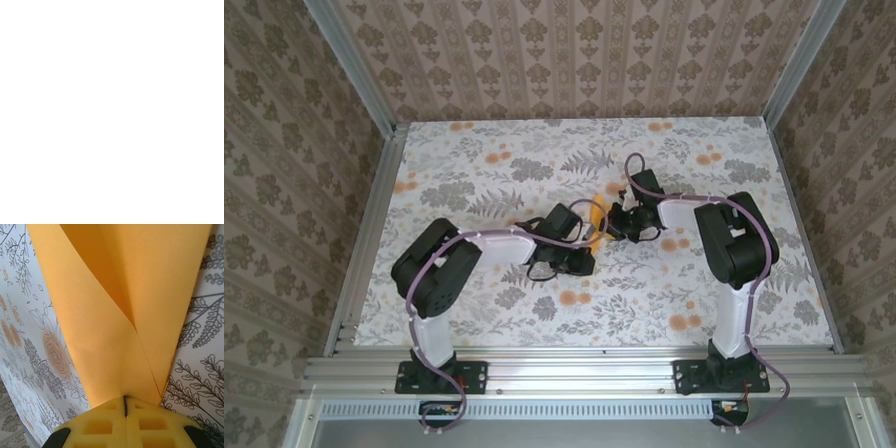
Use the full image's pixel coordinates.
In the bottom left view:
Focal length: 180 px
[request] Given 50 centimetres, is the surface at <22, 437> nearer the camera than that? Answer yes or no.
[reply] No.
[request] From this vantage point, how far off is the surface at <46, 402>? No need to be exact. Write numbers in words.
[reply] Twenty-three centimetres.
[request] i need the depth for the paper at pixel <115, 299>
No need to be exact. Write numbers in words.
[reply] Seven centimetres.
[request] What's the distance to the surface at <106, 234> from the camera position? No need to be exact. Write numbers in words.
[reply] Six centimetres.
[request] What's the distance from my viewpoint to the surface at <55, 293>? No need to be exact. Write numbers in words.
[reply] Nine centimetres.
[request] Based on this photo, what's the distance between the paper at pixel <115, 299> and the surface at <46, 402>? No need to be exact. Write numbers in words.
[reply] Twenty-one centimetres.
